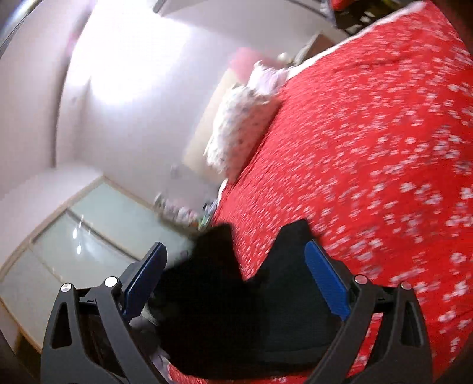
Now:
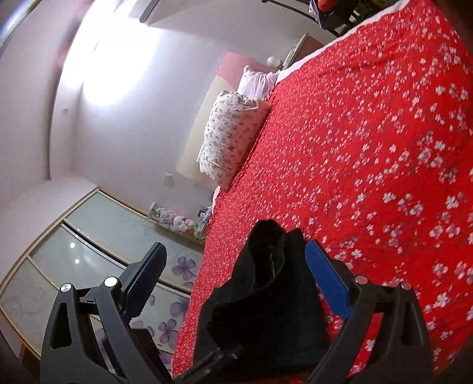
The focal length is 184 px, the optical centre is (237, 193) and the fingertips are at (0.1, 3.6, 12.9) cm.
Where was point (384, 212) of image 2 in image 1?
[403, 202]
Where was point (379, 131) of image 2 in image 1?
[396, 124]
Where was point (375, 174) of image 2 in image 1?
[392, 164]
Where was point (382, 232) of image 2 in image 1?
[401, 221]
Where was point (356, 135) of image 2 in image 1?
[373, 128]
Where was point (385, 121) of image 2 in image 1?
[402, 115]
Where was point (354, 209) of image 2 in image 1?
[372, 199]
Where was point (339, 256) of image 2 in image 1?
[357, 246]
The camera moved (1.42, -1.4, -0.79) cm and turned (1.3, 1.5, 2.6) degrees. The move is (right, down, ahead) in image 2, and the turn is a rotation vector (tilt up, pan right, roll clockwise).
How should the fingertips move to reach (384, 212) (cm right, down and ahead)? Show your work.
In image 1: (403, 202)
Lens distortion: too large to triangulate
Estimated depth ≈ 12.8 cm
Right of the camera ≈ 13.5 cm
Down from the camera ≈ 1.7 cm
Offset = (right, down, depth) - fingertips = (13.5, 1.7, 12.8) - (0.1, 3.6, 12.9) = (13.4, -1.9, -0.1) cm
Between the fingers? no
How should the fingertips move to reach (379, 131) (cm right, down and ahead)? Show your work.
In image 1: (396, 124)
Lens distortion: too large to triangulate
Estimated depth ≈ 16.8 cm
Right of the camera ≈ 17.7 cm
Down from the camera ≈ -7.8 cm
Offset = (right, down, depth) - fingertips = (17.7, -7.8, 16.8) - (0.1, 3.6, 12.9) = (17.6, -11.4, 3.9) cm
Between the fingers? no
